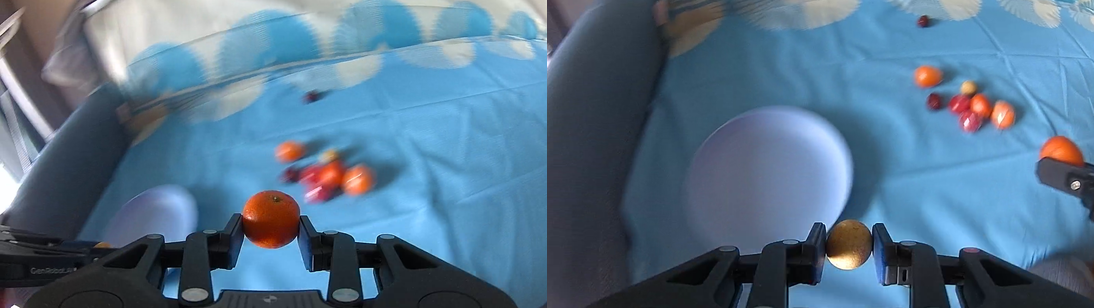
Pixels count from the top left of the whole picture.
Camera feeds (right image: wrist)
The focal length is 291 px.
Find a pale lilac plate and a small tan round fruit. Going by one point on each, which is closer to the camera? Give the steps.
Pale lilac plate: at (769, 169), depth ≈ 34.8 cm
Small tan round fruit: at (849, 244), depth ≈ 13.0 cm
Compare the depths: 13.0 < 34.8
Answer: small tan round fruit
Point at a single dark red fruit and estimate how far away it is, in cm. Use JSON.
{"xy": [923, 22], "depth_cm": 50.1}
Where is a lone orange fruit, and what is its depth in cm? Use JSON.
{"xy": [927, 75], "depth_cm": 41.5}
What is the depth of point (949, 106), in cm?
40.4
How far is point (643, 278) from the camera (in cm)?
24.9
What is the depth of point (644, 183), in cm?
32.5
